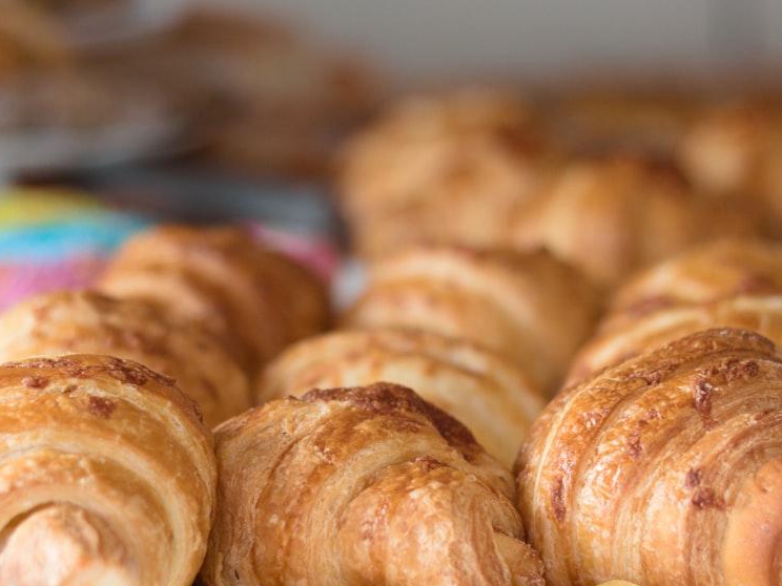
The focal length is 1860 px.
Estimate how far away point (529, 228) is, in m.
0.874
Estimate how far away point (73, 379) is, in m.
0.482
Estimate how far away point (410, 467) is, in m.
0.489
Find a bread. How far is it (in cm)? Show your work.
Position in the image: (364, 506)
Edge pixels: (222, 487), (521, 528)
Size in pixels = sqrt((521 - 222)^2 + (528 - 487)^2) = 302 px
Real size ≈ 7.9 cm
Distance from the camera = focal length * real size / size in pixels = 1860 * 7.9 / 302 = 48.7 cm
